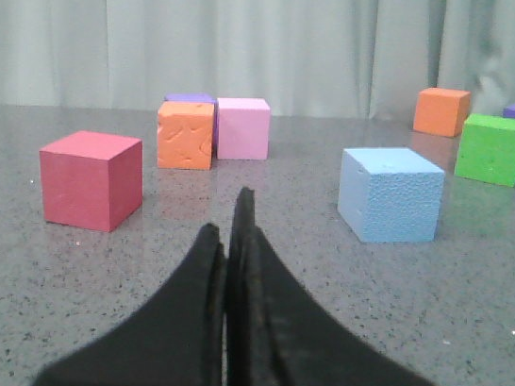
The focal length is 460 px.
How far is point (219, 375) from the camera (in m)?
0.074
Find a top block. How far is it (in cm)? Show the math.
Pixel: (440, 111)
Edges: (438, 135), (445, 89)
Size in the image = sqrt((445 - 438)^2 + (135 - 89)^2) = 47 px
Actual size: about 7.0 cm
Depth = focal length * actual size / size in the image = 460 * 7.0 / 47 = 68.5 cm
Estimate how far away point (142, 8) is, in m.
0.746
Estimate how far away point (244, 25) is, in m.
0.752
